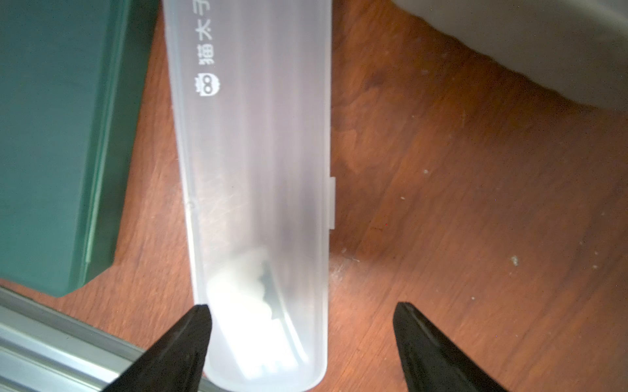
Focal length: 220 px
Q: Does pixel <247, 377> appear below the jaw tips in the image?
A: Yes.
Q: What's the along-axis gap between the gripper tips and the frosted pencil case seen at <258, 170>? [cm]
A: 5.0 cm.
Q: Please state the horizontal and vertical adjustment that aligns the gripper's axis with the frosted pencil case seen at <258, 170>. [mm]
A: 27 mm to the left; 45 mm up.
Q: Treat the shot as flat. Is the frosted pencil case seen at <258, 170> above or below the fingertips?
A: Above.
